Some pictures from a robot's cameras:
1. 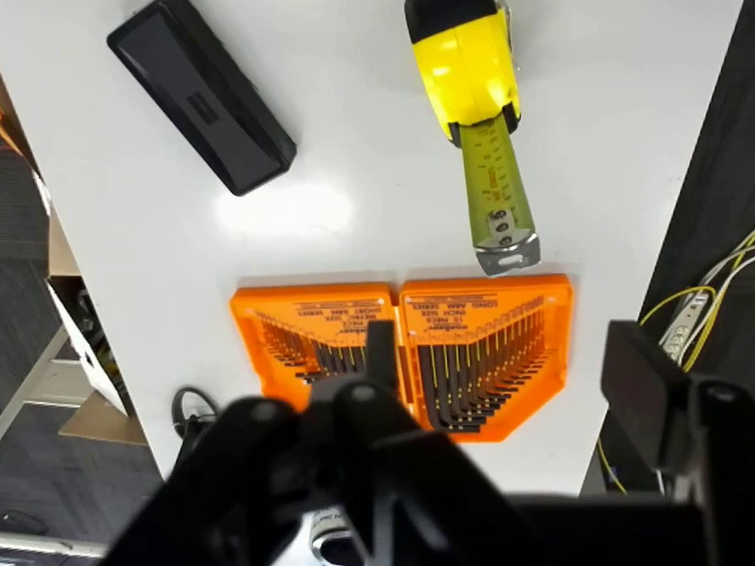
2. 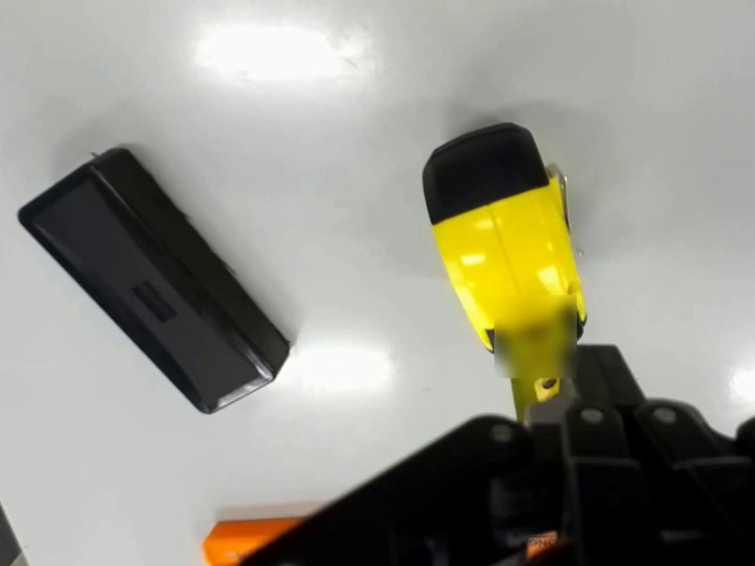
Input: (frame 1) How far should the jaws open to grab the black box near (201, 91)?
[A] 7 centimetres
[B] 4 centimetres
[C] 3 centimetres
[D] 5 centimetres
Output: [D] 5 centimetres
